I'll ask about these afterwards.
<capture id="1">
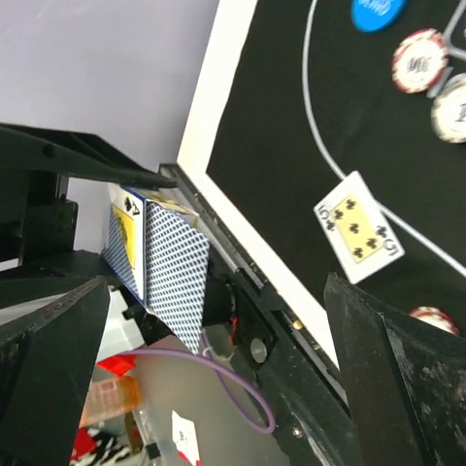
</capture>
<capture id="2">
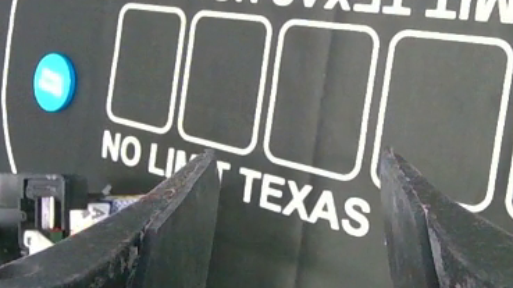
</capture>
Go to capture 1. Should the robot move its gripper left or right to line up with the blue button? right
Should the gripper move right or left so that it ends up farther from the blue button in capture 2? right
